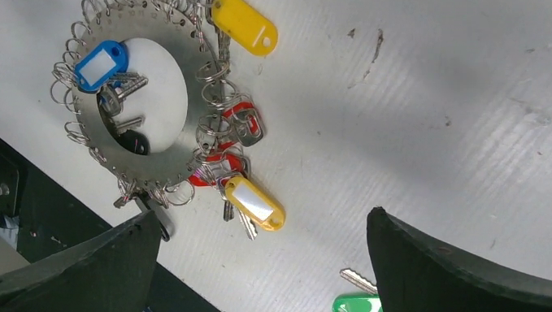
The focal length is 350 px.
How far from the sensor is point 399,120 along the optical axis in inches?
7.93

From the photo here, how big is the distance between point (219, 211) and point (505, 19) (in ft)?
0.683

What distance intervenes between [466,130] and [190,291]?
243 millimetres

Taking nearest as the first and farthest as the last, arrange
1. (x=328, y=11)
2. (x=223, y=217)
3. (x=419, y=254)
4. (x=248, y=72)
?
(x=419, y=254) < (x=328, y=11) < (x=248, y=72) < (x=223, y=217)

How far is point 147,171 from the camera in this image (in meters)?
0.273

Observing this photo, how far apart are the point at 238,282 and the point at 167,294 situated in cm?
8.2

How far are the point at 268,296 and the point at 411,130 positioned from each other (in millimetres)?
160

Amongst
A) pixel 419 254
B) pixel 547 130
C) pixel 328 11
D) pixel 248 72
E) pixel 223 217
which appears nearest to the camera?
pixel 419 254

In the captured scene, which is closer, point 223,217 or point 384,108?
point 384,108

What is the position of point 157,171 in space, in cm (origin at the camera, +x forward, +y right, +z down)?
(27.0, -9.3, 1.2)

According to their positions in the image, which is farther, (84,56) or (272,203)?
(84,56)

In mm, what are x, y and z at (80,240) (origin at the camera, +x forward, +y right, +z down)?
(339, -195, 84)

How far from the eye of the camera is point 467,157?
7.56 inches

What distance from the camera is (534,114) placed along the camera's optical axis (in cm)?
17.7

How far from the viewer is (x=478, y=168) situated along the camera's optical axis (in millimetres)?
191

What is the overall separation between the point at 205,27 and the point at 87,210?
21.2 cm

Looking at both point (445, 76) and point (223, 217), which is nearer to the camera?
point (445, 76)

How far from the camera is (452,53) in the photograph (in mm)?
185

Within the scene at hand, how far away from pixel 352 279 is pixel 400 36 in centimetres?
15.3

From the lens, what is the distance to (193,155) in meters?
0.255

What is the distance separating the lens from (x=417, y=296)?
0.097 metres

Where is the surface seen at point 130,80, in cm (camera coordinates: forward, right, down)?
(26.9, -11.2, -5.8)

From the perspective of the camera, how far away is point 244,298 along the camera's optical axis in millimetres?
273
